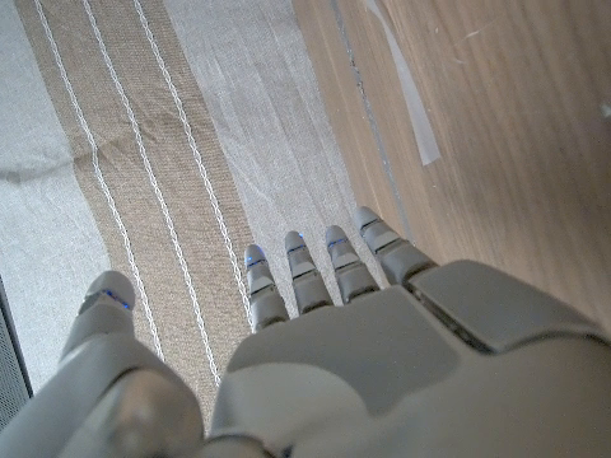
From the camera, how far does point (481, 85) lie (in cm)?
14.5

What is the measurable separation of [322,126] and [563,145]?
0.507 m

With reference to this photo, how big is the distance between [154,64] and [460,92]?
65.6 cm

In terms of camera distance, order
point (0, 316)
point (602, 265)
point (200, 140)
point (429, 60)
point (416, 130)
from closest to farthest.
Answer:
point (602, 265) < point (429, 60) < point (416, 130) < point (200, 140) < point (0, 316)

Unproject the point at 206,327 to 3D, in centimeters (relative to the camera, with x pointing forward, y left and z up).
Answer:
(58.6, 21.4, -19.5)

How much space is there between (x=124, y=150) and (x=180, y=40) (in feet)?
0.824

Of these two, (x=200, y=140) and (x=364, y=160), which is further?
(x=200, y=140)

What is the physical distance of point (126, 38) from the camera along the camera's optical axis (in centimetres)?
59.9

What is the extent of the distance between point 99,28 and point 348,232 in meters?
0.687

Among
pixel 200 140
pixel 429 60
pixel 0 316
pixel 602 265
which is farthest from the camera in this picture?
pixel 0 316

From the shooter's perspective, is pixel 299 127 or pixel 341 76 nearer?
pixel 341 76

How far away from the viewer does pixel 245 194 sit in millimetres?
590

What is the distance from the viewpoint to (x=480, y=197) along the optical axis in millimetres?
175

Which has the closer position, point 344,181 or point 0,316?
point 344,181

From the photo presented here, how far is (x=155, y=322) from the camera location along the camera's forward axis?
0.589m

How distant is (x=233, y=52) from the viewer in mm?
594

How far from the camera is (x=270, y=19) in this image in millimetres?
593

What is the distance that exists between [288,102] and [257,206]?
208 millimetres

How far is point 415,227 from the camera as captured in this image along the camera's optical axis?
296 millimetres

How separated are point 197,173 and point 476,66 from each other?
21.44 inches

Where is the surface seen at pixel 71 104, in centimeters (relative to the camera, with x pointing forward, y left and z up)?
(60.2, 53.2, 26.0)

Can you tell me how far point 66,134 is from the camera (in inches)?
23.68

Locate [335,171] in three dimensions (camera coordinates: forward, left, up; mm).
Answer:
(590, -58, 108)
